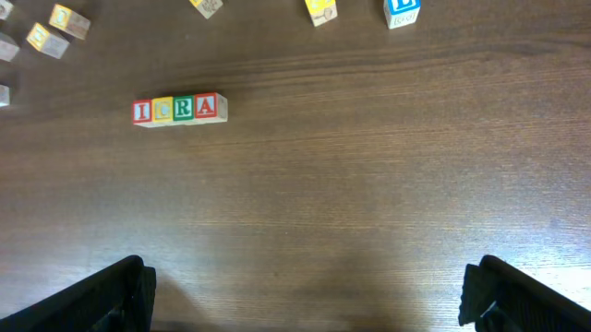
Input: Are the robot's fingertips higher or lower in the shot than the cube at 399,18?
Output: In the shot, the robot's fingertips appear lower than the cube at 399,18.
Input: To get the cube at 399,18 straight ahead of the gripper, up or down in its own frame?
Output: Move the gripper up.
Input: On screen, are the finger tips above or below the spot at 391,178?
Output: The finger tips appear below the spot at 391,178 in the photo.
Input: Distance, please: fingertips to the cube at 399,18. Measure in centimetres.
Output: About 33.0 cm straight-line.
